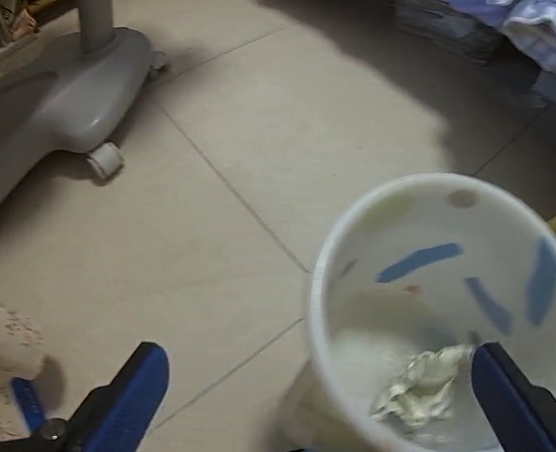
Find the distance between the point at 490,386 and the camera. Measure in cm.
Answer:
8.7 cm.
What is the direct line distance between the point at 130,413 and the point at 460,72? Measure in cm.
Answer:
91.7 cm.
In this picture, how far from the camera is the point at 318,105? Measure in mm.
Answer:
715 mm.
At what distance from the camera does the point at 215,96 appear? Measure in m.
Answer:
0.745 m.
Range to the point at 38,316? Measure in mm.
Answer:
520 mm.
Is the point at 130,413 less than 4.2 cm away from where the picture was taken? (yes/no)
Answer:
No.
